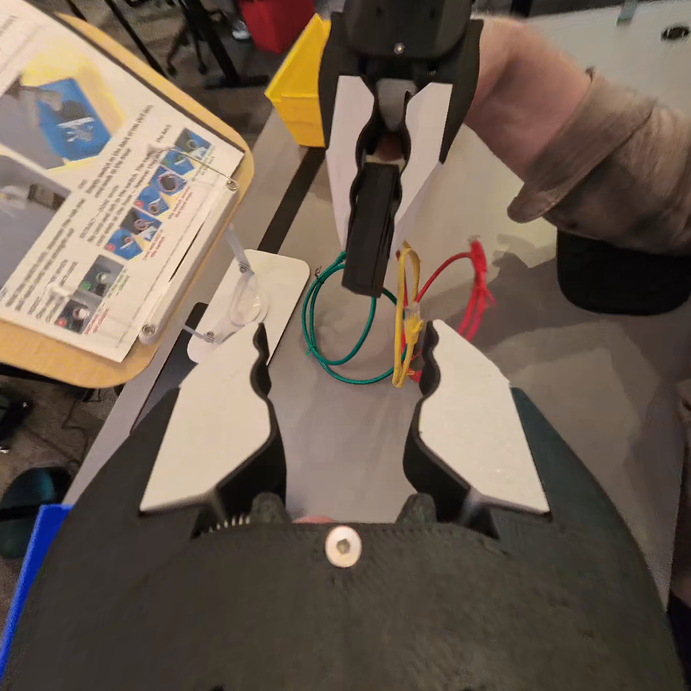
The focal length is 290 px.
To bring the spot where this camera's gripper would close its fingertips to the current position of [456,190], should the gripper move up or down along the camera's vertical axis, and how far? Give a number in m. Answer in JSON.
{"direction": "up", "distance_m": 0.237}

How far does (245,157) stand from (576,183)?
36.3 cm

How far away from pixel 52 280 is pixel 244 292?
249 millimetres

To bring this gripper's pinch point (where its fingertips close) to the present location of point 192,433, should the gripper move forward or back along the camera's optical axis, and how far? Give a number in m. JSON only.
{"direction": "back", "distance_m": 0.069}

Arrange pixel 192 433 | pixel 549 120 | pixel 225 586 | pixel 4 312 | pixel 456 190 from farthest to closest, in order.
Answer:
1. pixel 456 190
2. pixel 4 312
3. pixel 549 120
4. pixel 192 433
5. pixel 225 586

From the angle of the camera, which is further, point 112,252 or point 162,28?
point 162,28

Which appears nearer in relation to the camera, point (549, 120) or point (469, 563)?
point (469, 563)

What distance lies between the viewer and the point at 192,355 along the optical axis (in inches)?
19.65

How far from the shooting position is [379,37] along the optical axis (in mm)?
168

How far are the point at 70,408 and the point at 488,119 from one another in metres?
2.117

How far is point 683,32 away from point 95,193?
843 millimetres

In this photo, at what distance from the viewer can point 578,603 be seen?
0.150 feet

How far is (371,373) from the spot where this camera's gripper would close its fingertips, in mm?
271

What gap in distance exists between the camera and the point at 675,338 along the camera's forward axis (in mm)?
323

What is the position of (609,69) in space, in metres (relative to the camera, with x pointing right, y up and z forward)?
(0.415, 0.434, 0.456)

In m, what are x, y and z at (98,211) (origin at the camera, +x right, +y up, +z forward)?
(-0.256, 0.138, 0.300)

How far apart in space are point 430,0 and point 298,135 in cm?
48.6

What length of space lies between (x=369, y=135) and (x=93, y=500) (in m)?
0.227

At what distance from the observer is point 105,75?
0.997 ft

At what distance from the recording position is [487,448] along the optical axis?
7.0 centimetres

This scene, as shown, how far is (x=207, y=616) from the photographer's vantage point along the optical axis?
0.042m

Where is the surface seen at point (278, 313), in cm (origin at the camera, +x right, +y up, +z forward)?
(-11.1, 5.3, 47.8)

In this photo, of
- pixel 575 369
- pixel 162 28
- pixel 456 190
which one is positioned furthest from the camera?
pixel 162 28

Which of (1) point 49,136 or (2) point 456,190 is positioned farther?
(2) point 456,190

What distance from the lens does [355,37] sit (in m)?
0.170

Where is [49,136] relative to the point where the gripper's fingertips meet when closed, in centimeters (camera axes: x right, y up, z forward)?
(-29.0, 19.4, 14.1)

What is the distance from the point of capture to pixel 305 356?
1.456ft
